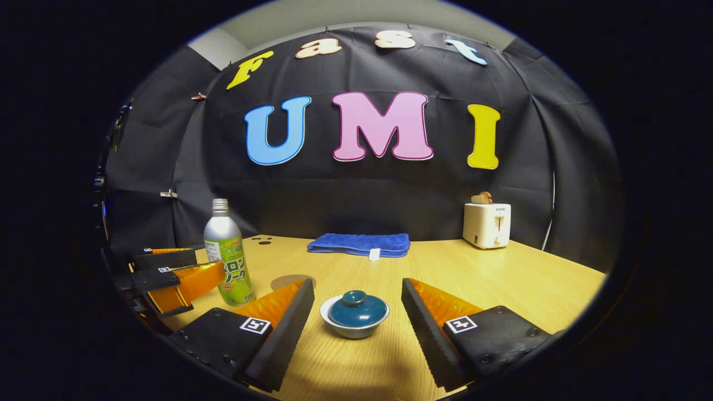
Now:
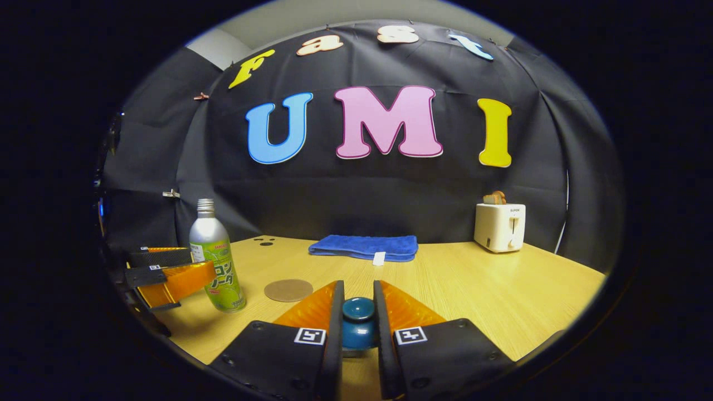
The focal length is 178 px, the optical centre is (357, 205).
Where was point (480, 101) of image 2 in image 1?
[470, 107]
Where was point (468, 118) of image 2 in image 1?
[458, 123]
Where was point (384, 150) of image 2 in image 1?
[378, 153]
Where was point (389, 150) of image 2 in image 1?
[383, 154]
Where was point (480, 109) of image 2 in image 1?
[470, 114]
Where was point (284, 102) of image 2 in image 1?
[283, 105]
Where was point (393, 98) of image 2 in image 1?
[388, 103]
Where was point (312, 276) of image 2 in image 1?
[314, 271]
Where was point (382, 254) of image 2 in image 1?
[377, 250]
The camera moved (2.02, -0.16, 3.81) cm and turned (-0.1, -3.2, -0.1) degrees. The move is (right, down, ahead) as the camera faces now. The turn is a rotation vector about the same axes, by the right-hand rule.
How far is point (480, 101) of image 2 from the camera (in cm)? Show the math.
In image 1: (470, 107)
Lens distortion: too large to triangulate
Depth by eye ≈ 44.0 cm
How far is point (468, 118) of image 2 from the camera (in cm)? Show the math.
In image 1: (458, 123)
Lens distortion: too large to triangulate
Depth by eye ≈ 48.4 cm
